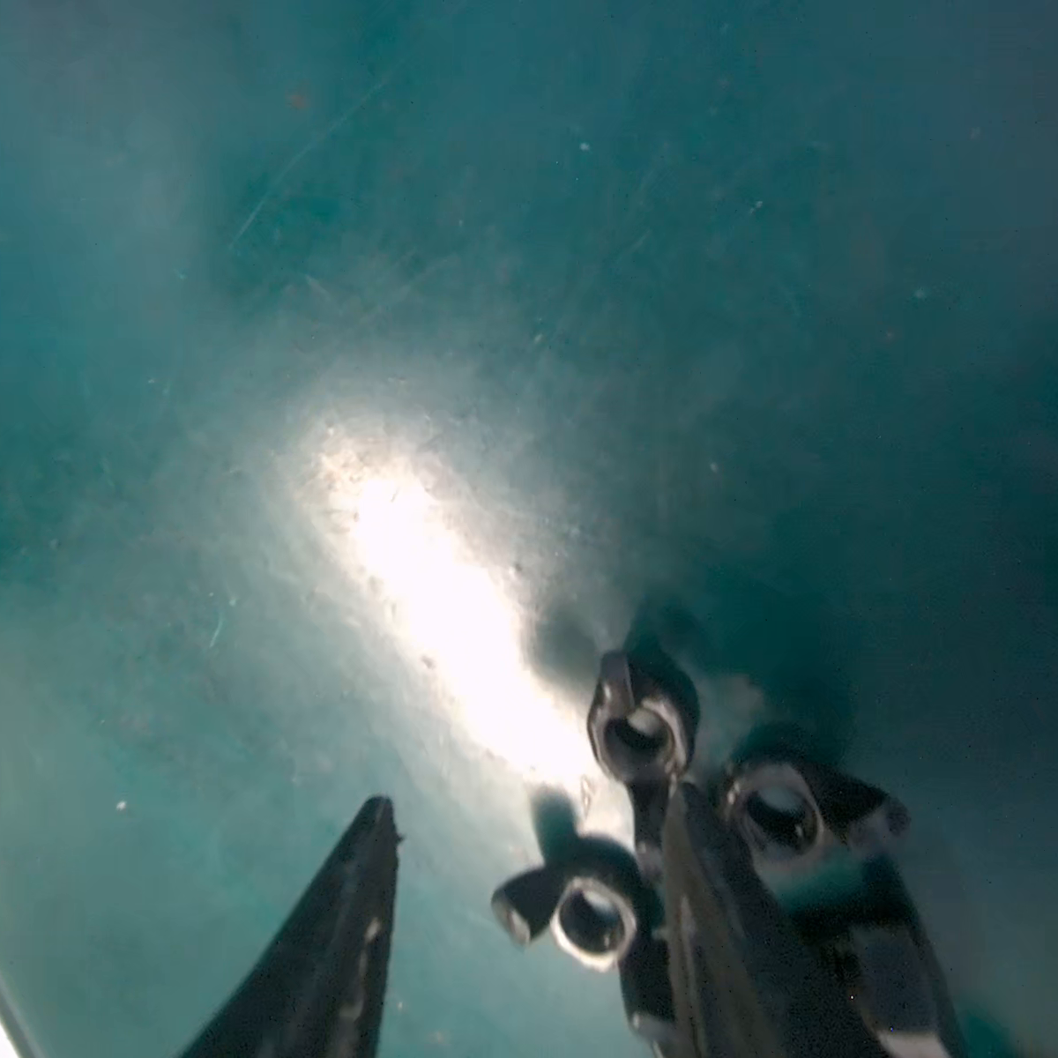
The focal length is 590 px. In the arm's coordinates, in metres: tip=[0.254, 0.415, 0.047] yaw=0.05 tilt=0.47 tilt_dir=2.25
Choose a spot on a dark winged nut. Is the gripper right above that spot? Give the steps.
Dark winged nut: at (577, 906)
Going straight down, the gripper lands at: (572, 759)
Offset right in the image ≈ 0.002 m
Offset up in the image ≈ -0.029 m
Image right, in the arm's axes = (cos(yaw), sin(yaw)) = (cos(0.05), sin(0.05)) = (0.999, 0.050)
Image up, in the arm's axes = (-sin(yaw), cos(yaw)) = (-0.050, 0.999)
Move = offset right × image right + offset up × image up = 0.002 × (0.999, 0.050) + (-0.029) × (-0.050, 0.999) = (0.003, -0.029) m
Goal = tip + move = (0.254, 0.415) + (0.003, -0.029) = (0.257, 0.386) m
Length of the move = √(0.003² + (-0.029)²) = 0.029 m
Lined up (within 0.02 m)? 0.029 ≥ 0.02, so no
